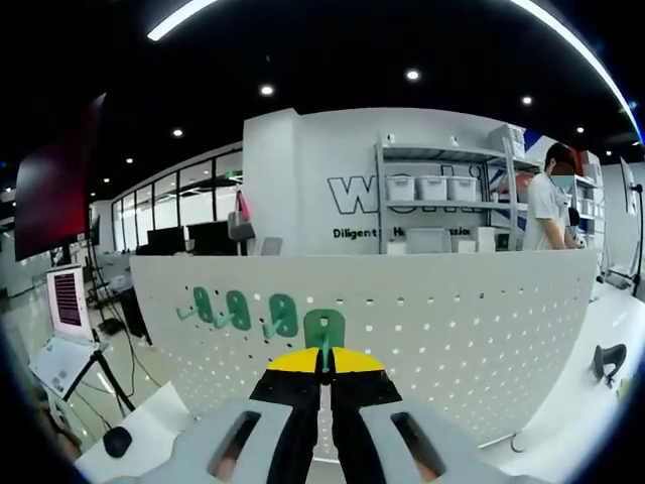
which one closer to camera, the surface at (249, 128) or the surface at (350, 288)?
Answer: surface at (350, 288)
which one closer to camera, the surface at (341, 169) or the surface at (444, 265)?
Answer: surface at (444, 265)
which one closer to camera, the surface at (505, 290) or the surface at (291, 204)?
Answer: surface at (505, 290)
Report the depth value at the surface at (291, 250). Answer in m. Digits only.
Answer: 2.50
